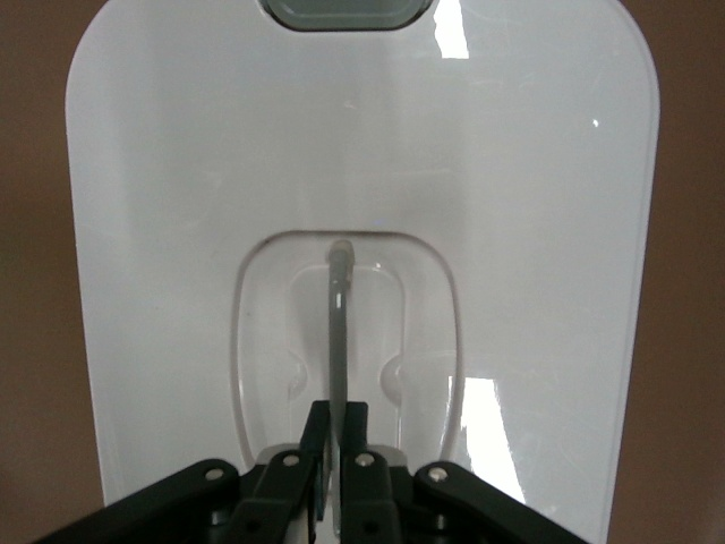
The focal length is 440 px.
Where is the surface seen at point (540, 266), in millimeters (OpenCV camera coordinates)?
(65, -4, 163)

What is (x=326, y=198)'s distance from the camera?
16.5 centimetres

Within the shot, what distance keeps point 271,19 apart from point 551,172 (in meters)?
0.114

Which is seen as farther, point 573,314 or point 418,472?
point 573,314

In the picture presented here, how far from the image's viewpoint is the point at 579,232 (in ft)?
0.533

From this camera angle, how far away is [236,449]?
184mm

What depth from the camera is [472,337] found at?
0.558 feet

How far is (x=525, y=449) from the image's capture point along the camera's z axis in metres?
0.179

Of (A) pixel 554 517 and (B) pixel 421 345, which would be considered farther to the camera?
(A) pixel 554 517

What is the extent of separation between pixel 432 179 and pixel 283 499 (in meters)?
0.114

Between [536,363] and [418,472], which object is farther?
[536,363]

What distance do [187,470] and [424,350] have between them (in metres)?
0.094

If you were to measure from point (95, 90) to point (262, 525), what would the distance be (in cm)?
16.4

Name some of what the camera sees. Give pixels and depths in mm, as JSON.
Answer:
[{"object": "thin grey handle", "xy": [335, 316], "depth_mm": 146}]

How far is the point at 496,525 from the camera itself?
9.2 cm

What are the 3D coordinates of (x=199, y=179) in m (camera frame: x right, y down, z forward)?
(-0.064, -0.037, 0.168)

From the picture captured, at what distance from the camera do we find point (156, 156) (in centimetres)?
16.8

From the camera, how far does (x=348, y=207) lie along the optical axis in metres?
0.165
